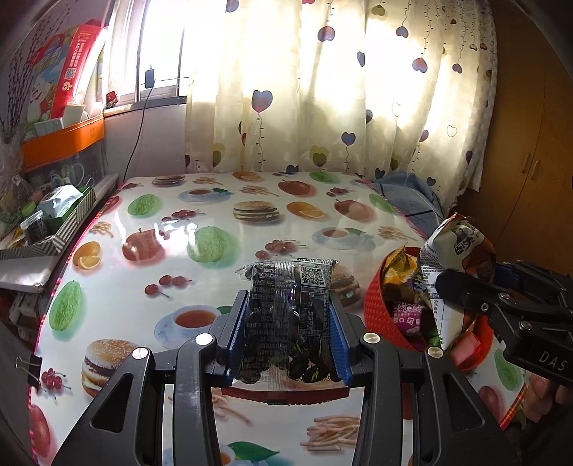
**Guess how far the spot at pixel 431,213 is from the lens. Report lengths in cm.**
61cm

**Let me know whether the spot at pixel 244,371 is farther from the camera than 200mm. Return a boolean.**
false

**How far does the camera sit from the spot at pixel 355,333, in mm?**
82mm

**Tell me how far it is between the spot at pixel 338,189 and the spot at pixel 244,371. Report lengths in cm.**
54cm

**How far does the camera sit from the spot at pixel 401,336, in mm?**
187mm

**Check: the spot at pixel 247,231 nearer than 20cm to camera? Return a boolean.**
false

